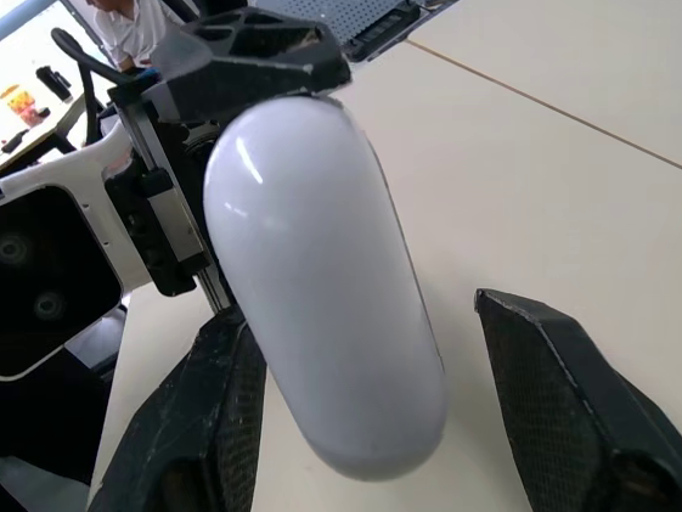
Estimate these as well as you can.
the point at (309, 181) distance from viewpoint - 6 cm
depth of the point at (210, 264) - 14 cm
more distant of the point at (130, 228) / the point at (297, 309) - The point at (130, 228)
